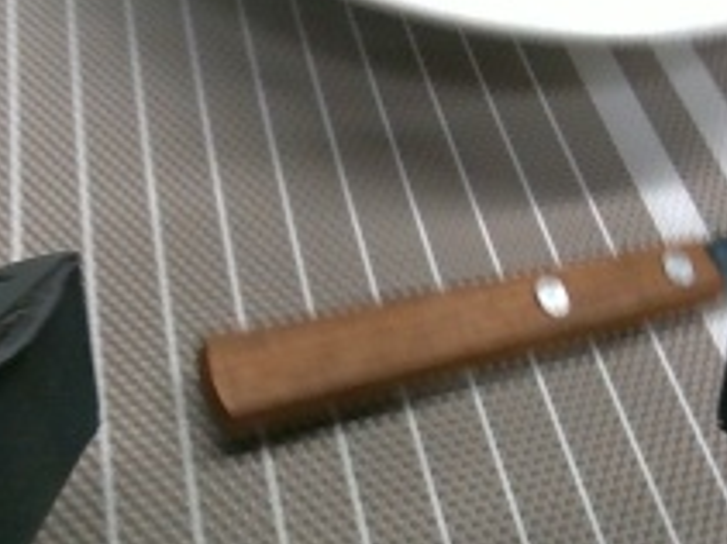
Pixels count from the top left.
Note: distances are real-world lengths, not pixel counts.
Question: what is distance between the point at (580, 215) and the point at (639, 438)
A rough figure will do.
Answer: Around 2 inches

Question: The point at (580, 215) further away than the spot located at (459, 332)?
Answer: Yes

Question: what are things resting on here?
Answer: a woven, grey-brown mat or cloth

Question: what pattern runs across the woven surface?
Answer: thin, pale stripes

Question: How far apart are the spot located at (459, 332) and the point at (167, 115) in real space, point to point? A rough figure will do.
Answer: Around 3 inches

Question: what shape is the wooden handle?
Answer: it's long and fairly straight, with a blunt, flat end.

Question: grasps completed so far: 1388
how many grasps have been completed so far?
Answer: 1388 grasps

